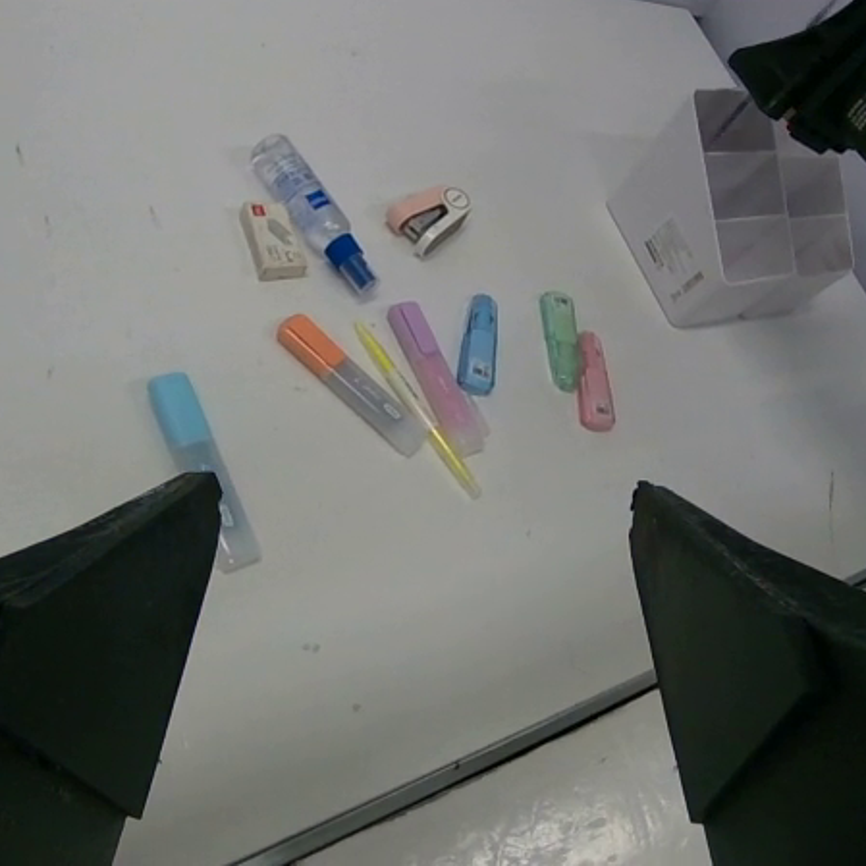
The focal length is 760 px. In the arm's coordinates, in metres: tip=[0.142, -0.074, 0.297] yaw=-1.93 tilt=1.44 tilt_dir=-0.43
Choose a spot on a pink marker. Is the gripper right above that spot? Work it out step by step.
Pink marker: at (454, 411)
Spot straight below the gripper: (191, 711)
Gap right in the picture ≈ 0.136 m
Gap up in the picture ≈ 0.199 m
Picture right, in the arm's axes = (cos(yaw), sin(yaw)) = (cos(-1.93), sin(-1.93)) = (-0.352, -0.936)
Picture up, in the arm's axes = (-sin(yaw), cos(yaw)) = (0.936, -0.352)
Move = gap right × picture right + gap up × picture up = 0.136 × (-0.352, -0.936) + 0.199 × (0.936, -0.352) = (0.138, -0.197) m
Target = tip + move = (0.142, -0.074) + (0.138, -0.197) = (0.280, -0.271) m
Distance to move = √(0.138² + (-0.197)²) = 0.241 m
Lined up (within 0.02 m)? 0.241 ≥ 0.02, so no
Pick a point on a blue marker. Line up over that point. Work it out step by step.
Blue marker: at (475, 375)
Spot straight below the gripper: (191, 711)
Gap right in the picture ≈ 0.151 m
Gap up in the picture ≈ 0.231 m
Picture right, in the arm's axes = (cos(yaw), sin(yaw)) = (cos(-1.93), sin(-1.93)) = (-0.352, -0.936)
Picture up, in the arm's axes = (-sin(yaw), cos(yaw)) = (0.936, -0.352)
Move = gap right × picture right + gap up × picture up = 0.151 × (-0.352, -0.936) + 0.231 × (0.936, -0.352) = (0.163, -0.223) m
Target = tip + move = (0.142, -0.074) + (0.163, -0.223) = (0.305, -0.297) m
Distance to move = √(0.163² + (-0.223)²) = 0.276 m
Lined up before the move (within 0.02 m)? 0.276 ≥ 0.02, so no
